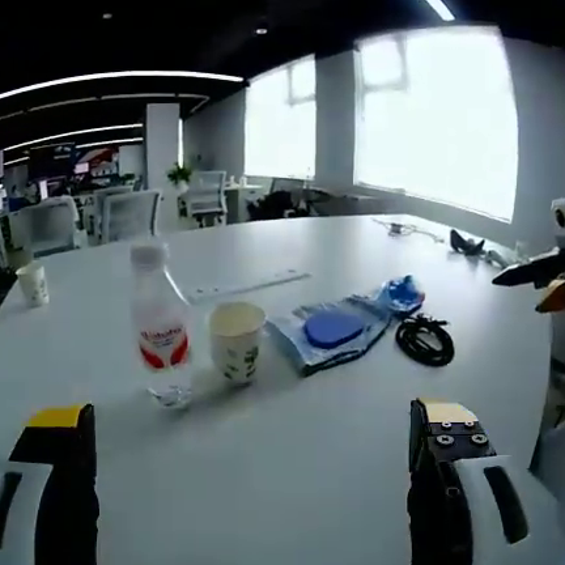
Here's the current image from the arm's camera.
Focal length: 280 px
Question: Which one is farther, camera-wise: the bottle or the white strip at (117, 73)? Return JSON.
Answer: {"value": "white strip"}

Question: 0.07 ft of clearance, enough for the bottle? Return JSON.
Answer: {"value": false}

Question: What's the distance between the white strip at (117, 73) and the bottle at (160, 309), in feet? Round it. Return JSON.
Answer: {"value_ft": 14}

